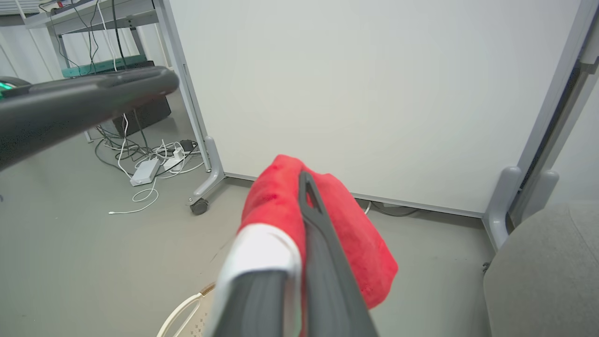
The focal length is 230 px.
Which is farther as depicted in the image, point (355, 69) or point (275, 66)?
point (275, 66)

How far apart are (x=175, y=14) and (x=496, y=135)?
944 millimetres

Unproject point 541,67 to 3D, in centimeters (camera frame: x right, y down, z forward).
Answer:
(50.1, -20.4, 43.4)

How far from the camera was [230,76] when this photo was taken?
722 millimetres

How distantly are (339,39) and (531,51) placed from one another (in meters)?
0.396

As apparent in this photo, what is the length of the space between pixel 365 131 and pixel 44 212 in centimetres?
143.0

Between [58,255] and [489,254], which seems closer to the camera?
[489,254]

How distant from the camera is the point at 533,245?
0.321 meters

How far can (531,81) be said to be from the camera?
1.485 ft

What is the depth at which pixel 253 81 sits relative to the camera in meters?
0.697

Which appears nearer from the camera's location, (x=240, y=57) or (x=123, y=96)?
(x=123, y=96)

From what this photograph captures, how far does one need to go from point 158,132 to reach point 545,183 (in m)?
2.114

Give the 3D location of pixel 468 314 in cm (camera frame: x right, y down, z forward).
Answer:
(39.0, 33.6, 49.6)

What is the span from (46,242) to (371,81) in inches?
50.37

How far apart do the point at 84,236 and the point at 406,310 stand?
1.104m

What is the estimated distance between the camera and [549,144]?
1.642ft

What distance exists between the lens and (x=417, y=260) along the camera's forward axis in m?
0.628

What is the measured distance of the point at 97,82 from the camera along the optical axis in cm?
8.8

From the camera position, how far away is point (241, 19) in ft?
2.013

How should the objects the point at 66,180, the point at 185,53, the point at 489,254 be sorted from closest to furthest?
the point at 489,254 → the point at 185,53 → the point at 66,180

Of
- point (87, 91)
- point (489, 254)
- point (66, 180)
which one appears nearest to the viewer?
point (87, 91)

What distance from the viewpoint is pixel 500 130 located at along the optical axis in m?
0.521

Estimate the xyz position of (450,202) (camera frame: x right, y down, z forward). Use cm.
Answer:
(45.5, 10.7, 66.5)
